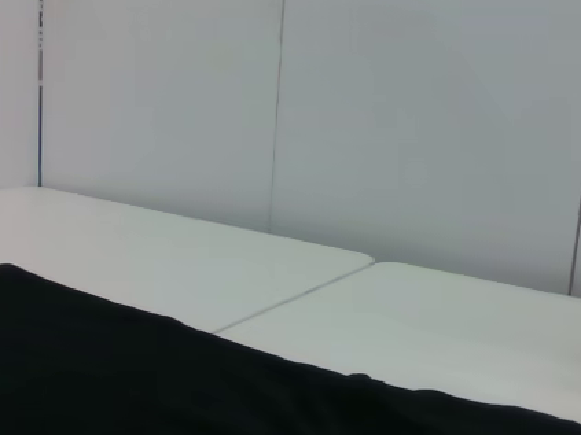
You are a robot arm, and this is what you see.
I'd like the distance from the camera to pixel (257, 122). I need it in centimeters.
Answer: About 108.9cm.
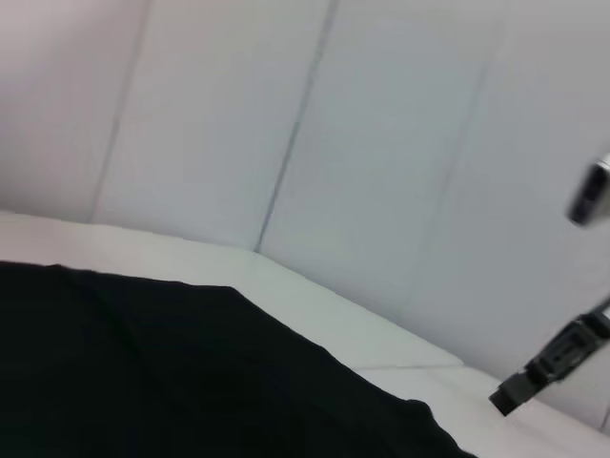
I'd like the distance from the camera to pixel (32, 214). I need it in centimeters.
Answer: About 103.2cm.
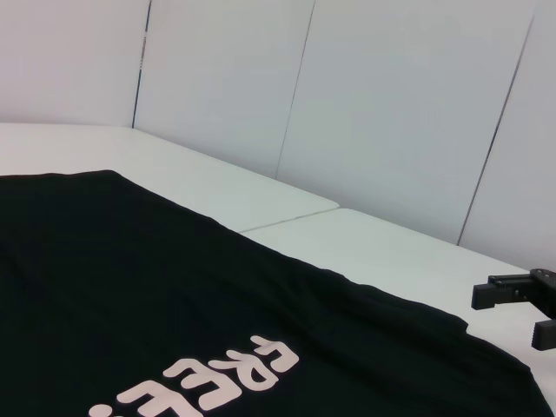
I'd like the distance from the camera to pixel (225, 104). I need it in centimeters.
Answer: About 113.2cm.
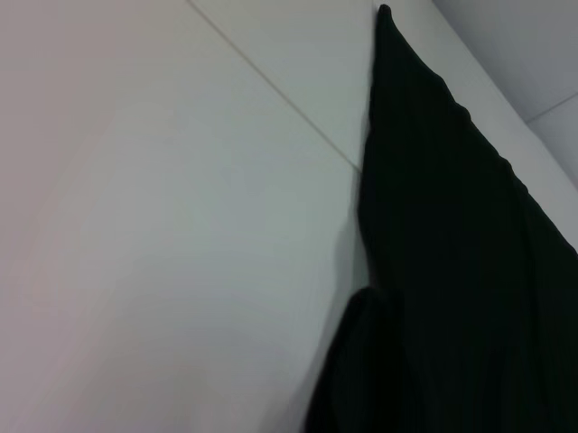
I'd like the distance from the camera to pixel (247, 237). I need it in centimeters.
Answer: About 24.6cm.
